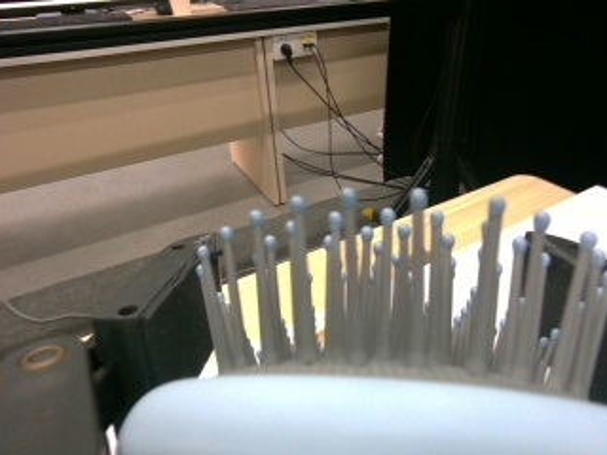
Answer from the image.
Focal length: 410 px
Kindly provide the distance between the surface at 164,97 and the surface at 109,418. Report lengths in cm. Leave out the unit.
150.3
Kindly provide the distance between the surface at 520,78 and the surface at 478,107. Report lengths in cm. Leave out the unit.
17.3
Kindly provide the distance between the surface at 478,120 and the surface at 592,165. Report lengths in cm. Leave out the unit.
38.9
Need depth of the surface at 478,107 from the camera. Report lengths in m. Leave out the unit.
1.267
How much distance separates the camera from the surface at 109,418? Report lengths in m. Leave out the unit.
0.070
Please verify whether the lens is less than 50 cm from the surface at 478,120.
No.
